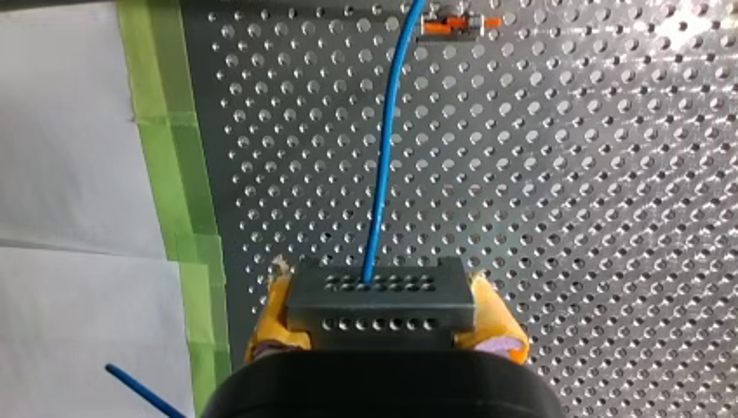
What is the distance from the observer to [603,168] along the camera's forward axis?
38.3cm

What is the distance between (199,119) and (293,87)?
8.0 centimetres

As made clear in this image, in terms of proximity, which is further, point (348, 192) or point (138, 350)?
point (138, 350)

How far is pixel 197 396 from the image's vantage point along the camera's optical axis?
51.1 cm

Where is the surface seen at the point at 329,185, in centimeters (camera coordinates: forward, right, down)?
(41.5, -3.3, -3.0)

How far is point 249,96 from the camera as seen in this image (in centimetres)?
39.8

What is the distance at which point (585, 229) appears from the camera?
1.315 feet

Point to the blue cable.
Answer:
(383, 175)

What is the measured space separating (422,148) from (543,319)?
6.88 inches

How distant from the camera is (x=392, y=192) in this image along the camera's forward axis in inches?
16.21

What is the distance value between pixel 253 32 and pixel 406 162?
0.480ft

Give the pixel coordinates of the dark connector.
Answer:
(378, 298)

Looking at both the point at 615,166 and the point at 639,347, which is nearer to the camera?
the point at 615,166

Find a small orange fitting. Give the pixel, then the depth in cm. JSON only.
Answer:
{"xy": [456, 25], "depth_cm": 21.4}

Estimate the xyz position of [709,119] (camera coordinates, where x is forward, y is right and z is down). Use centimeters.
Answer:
(36.2, 23.2, -7.2)

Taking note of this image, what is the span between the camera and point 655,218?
15.40 inches

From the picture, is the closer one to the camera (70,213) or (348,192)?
(348,192)

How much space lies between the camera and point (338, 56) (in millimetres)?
378

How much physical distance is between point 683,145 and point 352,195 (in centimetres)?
24.1

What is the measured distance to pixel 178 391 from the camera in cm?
51.5
